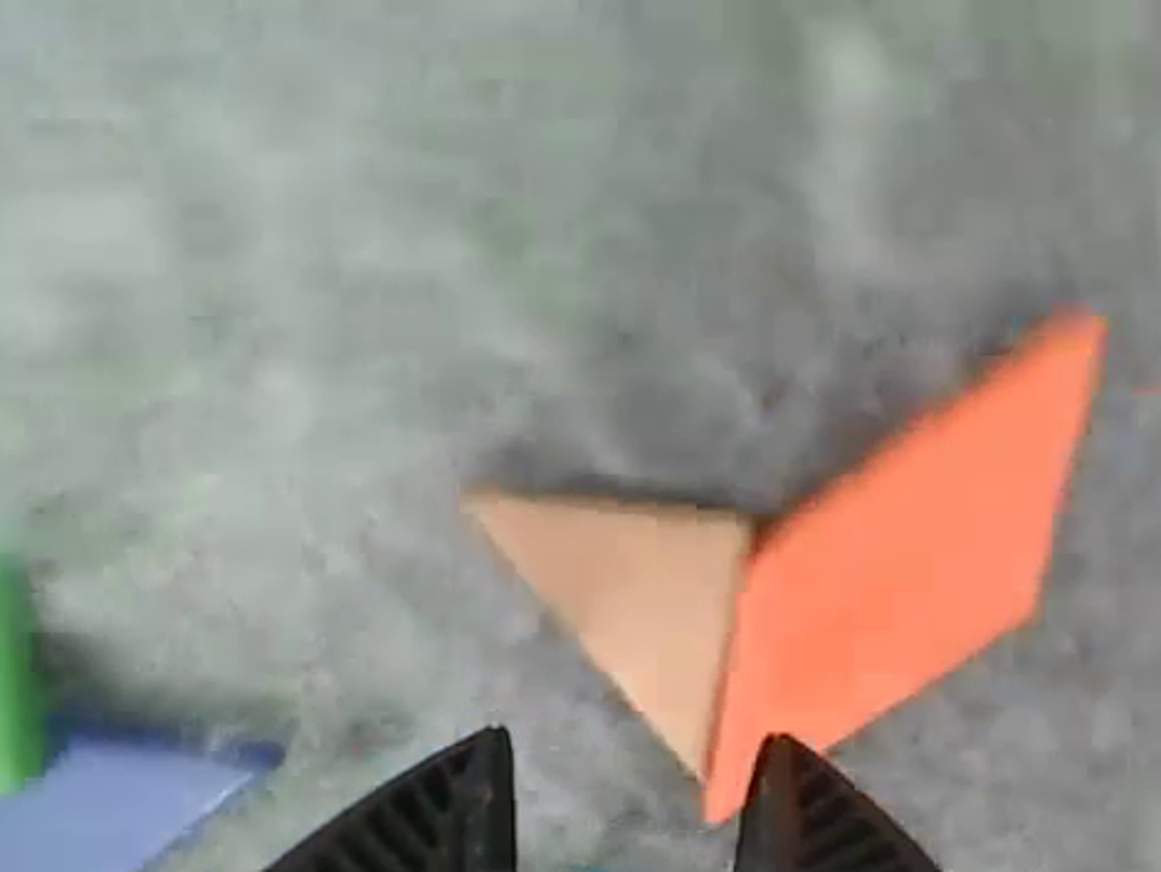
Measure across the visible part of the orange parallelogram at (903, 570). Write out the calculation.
Real span ≈ 2.8 cm
Endpoints: (837, 480), (967, 657)
Apparent span = √((967 - 837)² + (657 - 480)²) = 220 px
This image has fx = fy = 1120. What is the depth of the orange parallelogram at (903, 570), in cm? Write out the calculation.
Distance = focal length × real span / apparent span = 1120 × 2.8 / 220 = 14.3 cm
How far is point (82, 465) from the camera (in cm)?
14.8
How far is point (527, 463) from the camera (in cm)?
14.2
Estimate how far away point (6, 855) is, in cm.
15.9
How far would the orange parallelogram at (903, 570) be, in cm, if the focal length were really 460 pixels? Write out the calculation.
Distance = focal length × real span / apparent span = 460 × 2.8 / 220 = 5.9 cm
